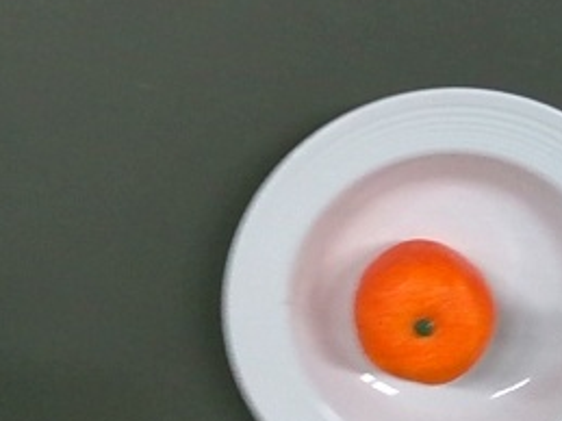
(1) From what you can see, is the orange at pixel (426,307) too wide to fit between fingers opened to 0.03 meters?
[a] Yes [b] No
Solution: a
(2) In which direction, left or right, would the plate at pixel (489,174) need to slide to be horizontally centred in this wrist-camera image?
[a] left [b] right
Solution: a
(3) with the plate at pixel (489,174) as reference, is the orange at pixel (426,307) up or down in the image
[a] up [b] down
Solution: b
